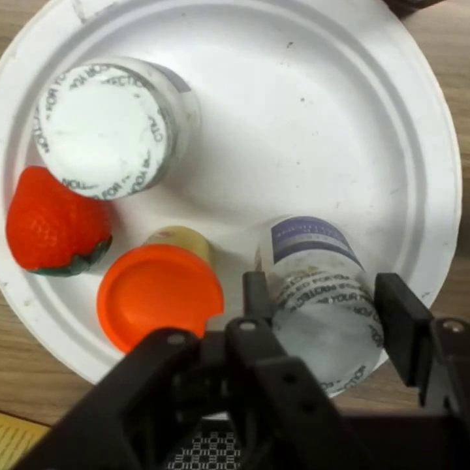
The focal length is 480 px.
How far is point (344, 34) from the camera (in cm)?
19.1
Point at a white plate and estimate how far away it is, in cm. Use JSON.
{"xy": [325, 144], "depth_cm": 22.1}
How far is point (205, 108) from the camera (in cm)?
21.7
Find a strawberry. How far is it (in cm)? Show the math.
Pixel: (58, 229)
Edges: (10, 204), (101, 257)
Apparent span = sqrt((101 - 10)**2 + (257 - 204)**2) = 105 px
Physical span ~ 4.2 cm
Distance from the camera = focal length * physical span / apparent span = 480 * 4.2 / 105 = 19.2 cm
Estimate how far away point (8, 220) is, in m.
0.194
